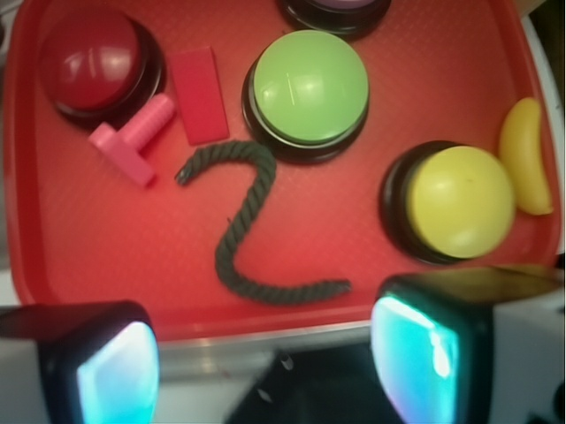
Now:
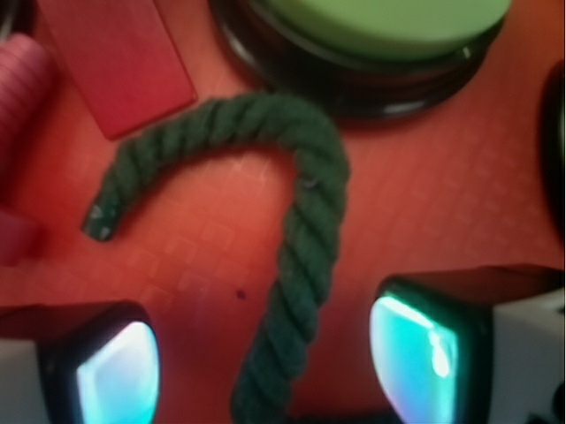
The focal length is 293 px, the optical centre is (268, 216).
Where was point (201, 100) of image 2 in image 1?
[230, 138]
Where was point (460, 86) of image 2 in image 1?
[336, 153]
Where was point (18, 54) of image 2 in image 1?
[162, 102]
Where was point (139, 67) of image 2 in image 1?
[209, 120]
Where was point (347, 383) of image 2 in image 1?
[264, 267]
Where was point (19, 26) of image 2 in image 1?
[160, 90]
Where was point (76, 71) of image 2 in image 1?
[184, 116]
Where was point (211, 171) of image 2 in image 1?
[228, 167]
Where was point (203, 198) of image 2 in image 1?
[223, 177]
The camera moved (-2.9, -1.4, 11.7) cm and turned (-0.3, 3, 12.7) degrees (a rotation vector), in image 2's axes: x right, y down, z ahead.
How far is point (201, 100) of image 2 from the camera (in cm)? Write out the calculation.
Match in image 1: (230, 138)
Lens distortion: small
Corrected for the turn = (230, 138) rotated by (0.3, -3, -12.7) degrees = (198, 148)
Shift in y = 148 - 100 = 48 px
Pixels from centre = 148 - 216 = -68 px
Depth = (focal length × move down - pixels from centre × move ahead) / shift = (293 × (-1.4) - (-68) × 11.7) / 48 = (-410.2 - (-795.6)) / 48 = 385.4 / 48 = 8.0 cm
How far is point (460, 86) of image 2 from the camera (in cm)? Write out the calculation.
Match in image 1: (336, 153)
Lens distortion: too large to triangulate
Depth by eye ≈ 7.7 cm
